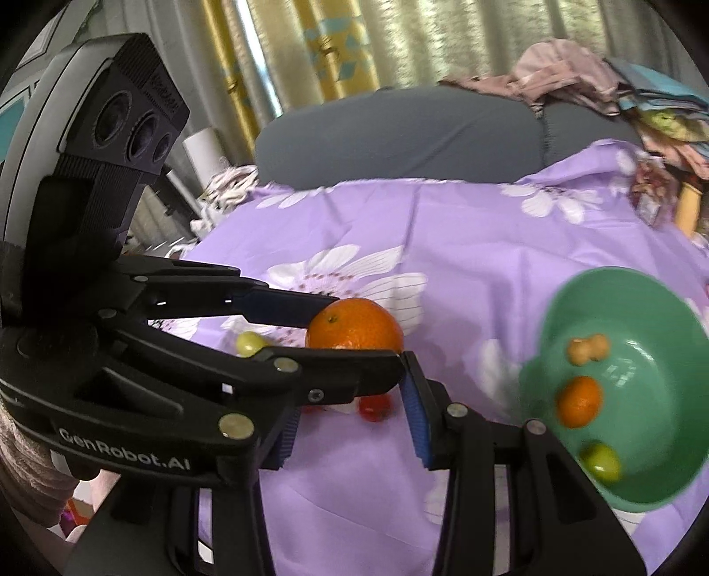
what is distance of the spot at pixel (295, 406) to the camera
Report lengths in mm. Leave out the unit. 69
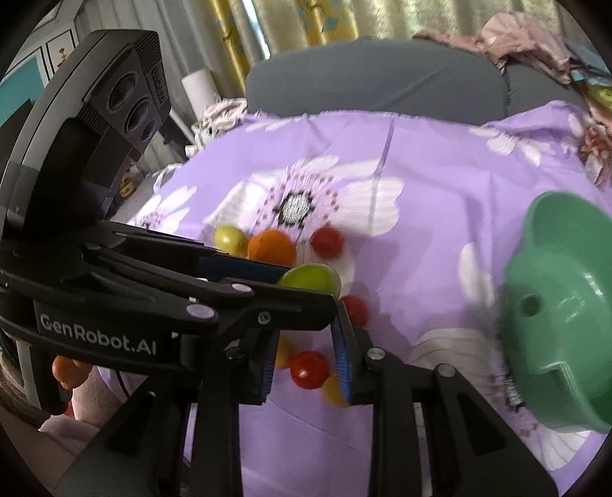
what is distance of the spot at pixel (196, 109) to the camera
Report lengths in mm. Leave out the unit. 997
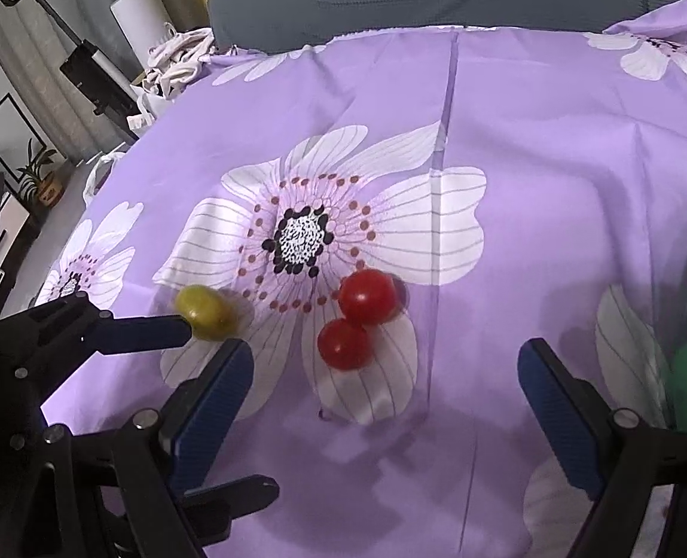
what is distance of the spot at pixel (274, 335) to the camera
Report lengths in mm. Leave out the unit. 227
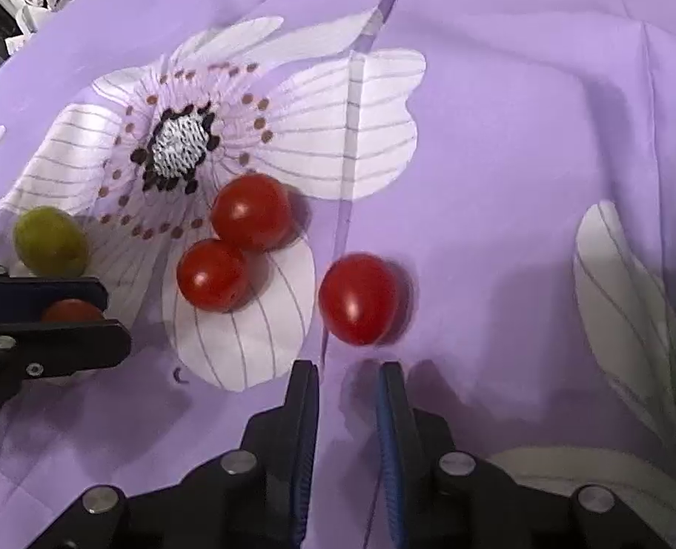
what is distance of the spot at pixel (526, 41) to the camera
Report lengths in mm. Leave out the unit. 211
